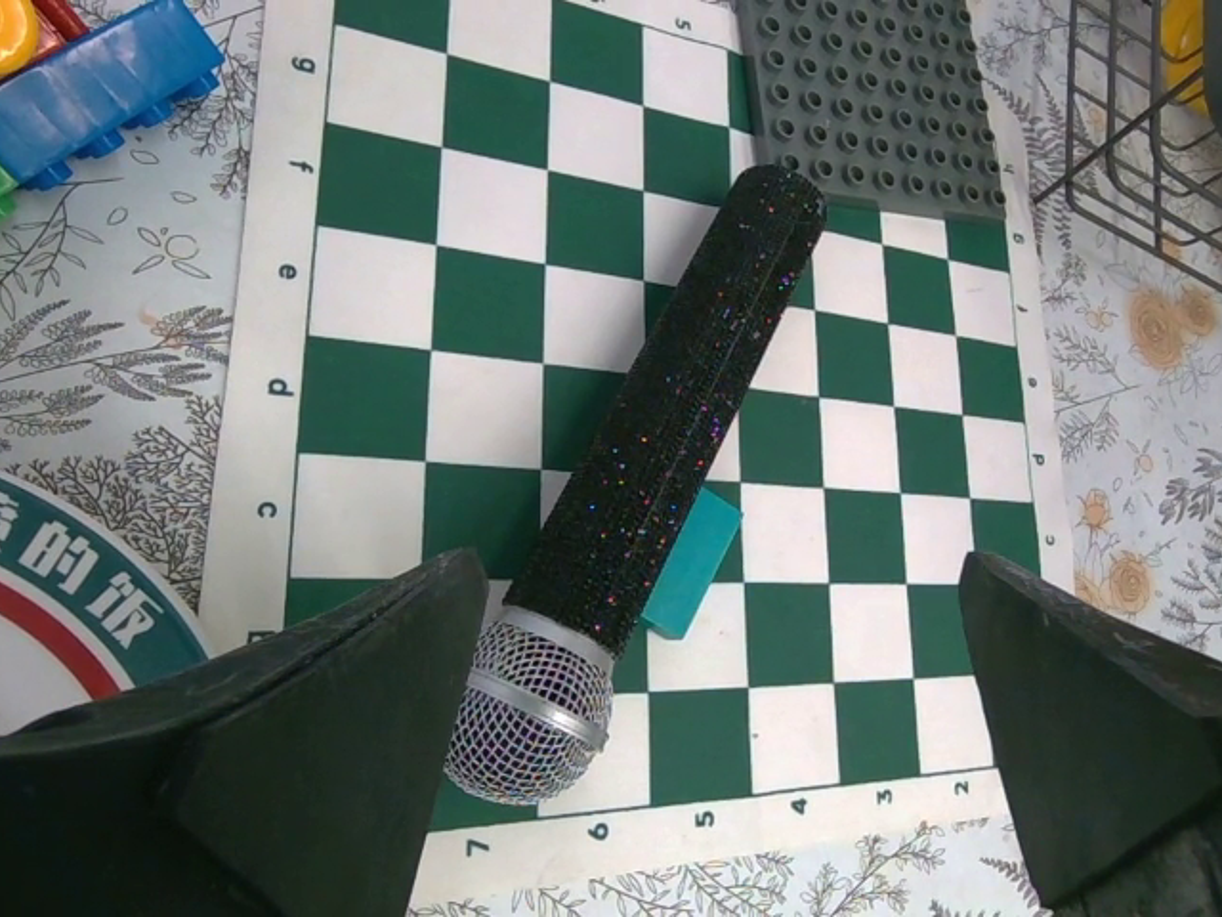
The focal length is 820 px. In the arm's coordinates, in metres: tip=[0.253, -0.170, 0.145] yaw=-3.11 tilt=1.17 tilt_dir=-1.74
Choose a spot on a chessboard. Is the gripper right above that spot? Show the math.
Chessboard: pixel (501, 153)
Spot straight below the gripper: (576, 607)
Error right in the image: about -0.026 m
Error up in the image: about 0.161 m
Image right, in the arm's axes = (cos(yaw), sin(yaw)) = (cos(-3.11), sin(-3.11)) = (-1.000, -0.032)
Image up, in the arm's axes = (-sin(yaw), cos(yaw)) = (0.032, -1.000)
Move = error right * image right + error up * image up = -0.026 * (-1.000, -0.032) + 0.161 * (0.032, -1.000) = (0.031, -0.160) m
Goal = tip + move = (0.253, -0.170) + (0.031, -0.160) = (0.284, -0.330) m
Length of the move = sqrt(0.031^2 + (-0.160)^2) = 0.163 m
Lined up (within 0.02 m)? 0.163 >= 0.02, so no
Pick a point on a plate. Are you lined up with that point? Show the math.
Plate: pixel (52, 621)
Spot straight below the gripper: (576, 607)
Error right in the image: about -0.120 m
Error up in the image: about -0.008 m
Image right, in the arm's axes = (cos(yaw), sin(yaw)) = (cos(-3.11), sin(-3.11)) = (-1.000, -0.032)
Image up, in the arm's axes = (-sin(yaw), cos(yaw)) = (0.032, -1.000)
Move = error right * image right + error up * image up = -0.120 * (-1.000, -0.032) + (-0.008) * (0.032, -1.000) = (0.120, 0.012) m
Goal = tip + move = (0.253, -0.170) + (0.120, 0.012) = (0.373, -0.158) m
Length of the move = sqrt(0.120^2 + 0.012^2) = 0.121 m
Lined up (within 0.02 m)? 0.121 >= 0.02, so no
